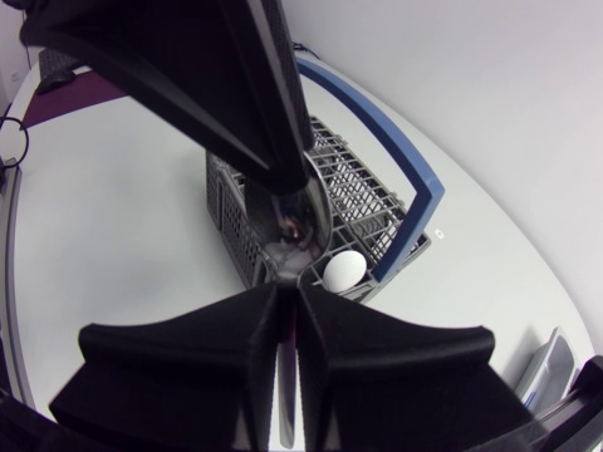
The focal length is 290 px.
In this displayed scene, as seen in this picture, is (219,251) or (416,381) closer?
(416,381)

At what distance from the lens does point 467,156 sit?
1.981ft

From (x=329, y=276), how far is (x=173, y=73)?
15.8 cm

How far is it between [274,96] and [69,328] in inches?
12.78

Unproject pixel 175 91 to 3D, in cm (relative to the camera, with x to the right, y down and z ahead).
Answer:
(-3.2, -3.4, 6.1)

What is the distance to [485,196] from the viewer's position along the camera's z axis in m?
0.57

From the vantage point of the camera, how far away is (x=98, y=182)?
0.35 metres

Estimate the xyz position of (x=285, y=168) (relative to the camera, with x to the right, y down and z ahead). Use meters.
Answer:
(-0.005, -0.017, 0.084)

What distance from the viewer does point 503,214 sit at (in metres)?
0.54

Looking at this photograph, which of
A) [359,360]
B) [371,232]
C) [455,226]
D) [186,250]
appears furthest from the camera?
[455,226]

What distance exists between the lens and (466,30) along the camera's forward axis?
0.46 m

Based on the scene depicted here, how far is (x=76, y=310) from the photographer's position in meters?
0.23

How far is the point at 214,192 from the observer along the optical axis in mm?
308

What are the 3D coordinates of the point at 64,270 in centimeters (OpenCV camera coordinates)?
(-28.6, 5.9, 25.6)

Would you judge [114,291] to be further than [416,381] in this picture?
Yes

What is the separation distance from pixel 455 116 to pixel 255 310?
0.71m

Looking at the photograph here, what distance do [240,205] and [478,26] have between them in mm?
650

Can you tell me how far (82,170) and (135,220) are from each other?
0.16 metres

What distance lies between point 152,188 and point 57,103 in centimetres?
44.0

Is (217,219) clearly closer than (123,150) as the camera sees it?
Yes

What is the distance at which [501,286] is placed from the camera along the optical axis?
404 millimetres

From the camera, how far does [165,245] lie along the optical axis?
12.57 inches

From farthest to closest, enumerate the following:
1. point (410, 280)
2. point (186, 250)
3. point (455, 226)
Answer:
1. point (455, 226)
2. point (410, 280)
3. point (186, 250)
